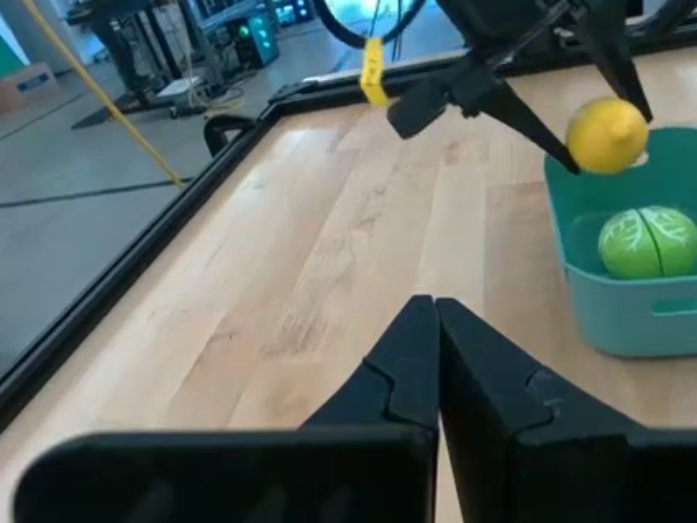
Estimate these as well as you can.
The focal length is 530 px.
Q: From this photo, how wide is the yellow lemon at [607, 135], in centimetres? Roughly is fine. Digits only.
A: 4
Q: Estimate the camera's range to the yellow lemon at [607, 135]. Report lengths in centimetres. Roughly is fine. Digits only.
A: 28
